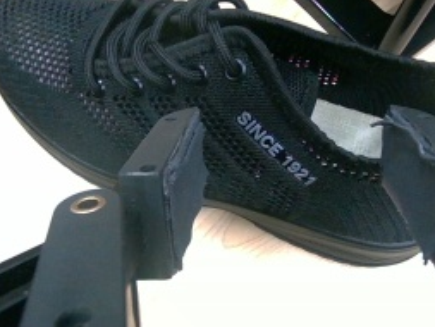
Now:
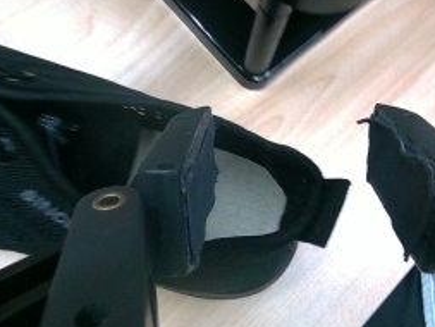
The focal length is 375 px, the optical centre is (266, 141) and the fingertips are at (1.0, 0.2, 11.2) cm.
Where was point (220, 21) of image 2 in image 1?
[352, 16]
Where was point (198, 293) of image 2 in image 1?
[342, 250]
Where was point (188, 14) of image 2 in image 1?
[323, 12]
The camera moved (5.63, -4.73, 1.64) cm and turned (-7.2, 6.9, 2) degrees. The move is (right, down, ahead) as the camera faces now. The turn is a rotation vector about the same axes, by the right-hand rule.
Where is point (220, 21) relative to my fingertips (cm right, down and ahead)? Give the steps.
Same point in image 1: (352, 16)
Lens distortion: small
With the camera's turn undone = (352, 16) rotated by (7.2, -6.9, -2) degrees = (303, -38)
Disparity in x = 303 - 220 = 83 px
Pixels from centre = 303 - 266 = 37 px
Depth = (focal length × move right - pixels from centre × move ahead) / disparity = (375 × 5.63 - 37 × 1.64) / 83 = (2111.25 - 60.68) / 83 = 2050.57 / 83 = 24.7 cm
Right of the camera = (x - centre x) × depth / focal length = (220 - 266) × 24.7 / 375 = -3.0 cm
Down from the camera = (y - centre y) × depth / focal length = (21 - 141) × 24.7 / 375 = -7.9 cm
From the fingertips = (right, down, depth) - fingertips = (-3.0, -7.9, 24.7) - (1.0, 0.2, 11.2) = (-4.0, -8.1, 13.5) cm
Would the fingertips close on that exact spot? no
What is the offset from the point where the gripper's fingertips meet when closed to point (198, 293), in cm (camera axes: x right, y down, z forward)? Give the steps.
Same point in image 1: (342, 250)
Lens distortion: small
With the camera's turn undone = (342, 250) rotated by (7.2, -6.9, -2) degrees = (297, 197)
Disparity in x = 297 - 198 = 99 px
Pixels from centre = 297 - 266 = 31 px
Depth = (focal length × move right - pixels from centre × move ahead) / disparity = (375 × 5.63 - 31 × 1.64) / 99 = (2111.25 - 50.84) / 99 = 2060.41 / 99 = 20.8 cm
Right of the camera = (x - centre x) × depth / focal length = (198 - 266) × 20.8 / 375 = -3.8 cm
Down from the camera = (y - centre y) × depth / focal length = (293 - 141) × 20.8 / 375 = 8.4 cm
From the fingertips = (right, down, depth) - fingertips = (-3.8, 8.4, 20.8) - (1.0, 0.2, 11.2) = (-4.8, 8.2, 9.6) cm
Would the fingertips close on that exact spot? no
